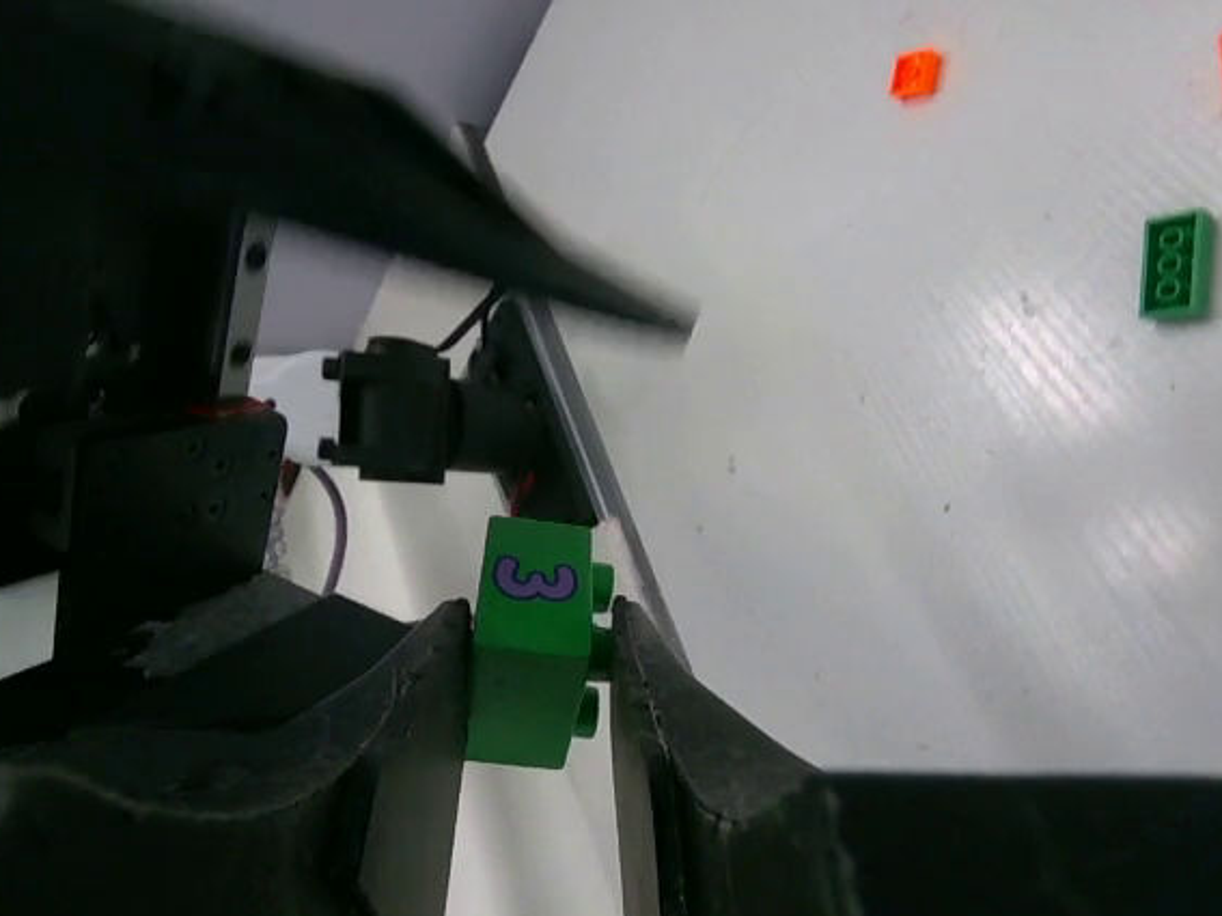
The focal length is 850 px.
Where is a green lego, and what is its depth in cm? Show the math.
Pixel: (533, 701)
Edge pixels: (535, 767), (548, 524)
Size in the image = √((548 - 535)² + (767 - 524)²) = 243 px
Physical size ≈ 4.4 cm
Distance = focal length × physical size / size in the image = 850 × 4.4 / 243 = 15.4 cm
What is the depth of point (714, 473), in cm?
44.8
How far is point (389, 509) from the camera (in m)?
0.832
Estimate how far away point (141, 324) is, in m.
0.152
